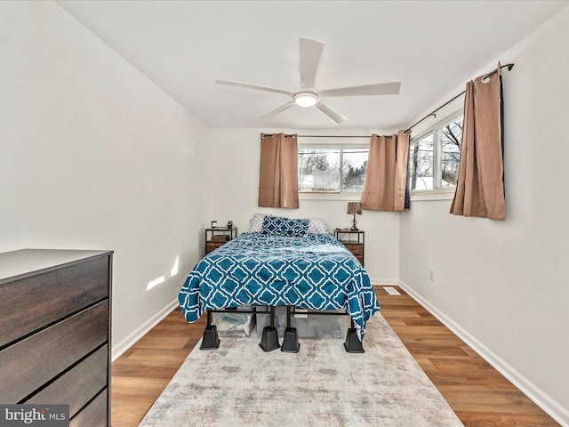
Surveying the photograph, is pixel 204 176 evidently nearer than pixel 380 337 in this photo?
No

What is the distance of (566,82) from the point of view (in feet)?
5.14

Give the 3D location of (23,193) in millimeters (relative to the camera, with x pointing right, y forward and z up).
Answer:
(-1364, 1440, 105)

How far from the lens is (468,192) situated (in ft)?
7.30

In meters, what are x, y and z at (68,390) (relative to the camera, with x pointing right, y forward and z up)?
(-0.89, 1.13, -0.73)

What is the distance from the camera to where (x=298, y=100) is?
239 centimetres

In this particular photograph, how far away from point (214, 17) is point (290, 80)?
971mm

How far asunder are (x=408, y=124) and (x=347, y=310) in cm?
301

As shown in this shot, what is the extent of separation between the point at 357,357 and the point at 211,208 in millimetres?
3044

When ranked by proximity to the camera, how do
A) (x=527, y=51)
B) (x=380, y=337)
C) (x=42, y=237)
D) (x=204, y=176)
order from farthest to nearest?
(x=204, y=176), (x=380, y=337), (x=527, y=51), (x=42, y=237)

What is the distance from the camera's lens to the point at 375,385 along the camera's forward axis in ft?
5.87

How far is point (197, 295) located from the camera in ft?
7.13

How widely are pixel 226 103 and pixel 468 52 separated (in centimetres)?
235

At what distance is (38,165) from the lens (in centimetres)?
152

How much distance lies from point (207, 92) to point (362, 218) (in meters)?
2.75

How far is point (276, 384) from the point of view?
179cm

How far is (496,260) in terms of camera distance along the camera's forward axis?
209 centimetres

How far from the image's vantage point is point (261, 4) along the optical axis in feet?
5.27

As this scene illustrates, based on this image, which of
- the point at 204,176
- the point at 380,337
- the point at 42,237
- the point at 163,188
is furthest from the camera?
the point at 204,176

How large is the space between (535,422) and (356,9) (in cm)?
255

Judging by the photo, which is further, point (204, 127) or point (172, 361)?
point (204, 127)

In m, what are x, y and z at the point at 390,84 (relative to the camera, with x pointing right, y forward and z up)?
(0.79, 2.06, 0.96)

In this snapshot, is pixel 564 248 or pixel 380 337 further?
pixel 380 337
